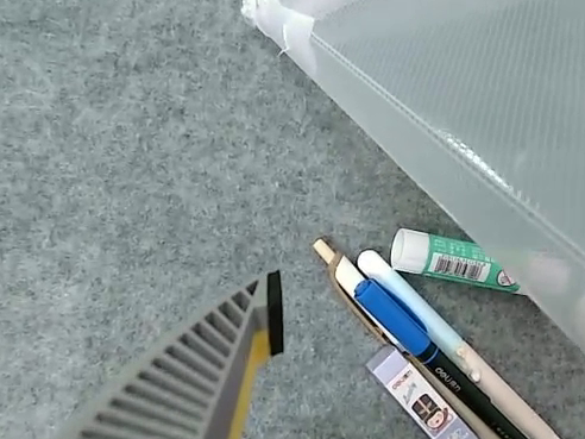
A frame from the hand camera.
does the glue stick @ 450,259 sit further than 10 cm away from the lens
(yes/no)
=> yes
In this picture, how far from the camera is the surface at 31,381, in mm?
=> About 245 mm from the camera.
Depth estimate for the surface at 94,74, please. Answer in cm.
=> Somewhere near 24.7 cm.
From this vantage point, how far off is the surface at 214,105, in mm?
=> Close to 252 mm.
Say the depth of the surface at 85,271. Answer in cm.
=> Approximately 24.7 cm.
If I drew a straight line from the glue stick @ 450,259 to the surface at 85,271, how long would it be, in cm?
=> Close to 16.4 cm.
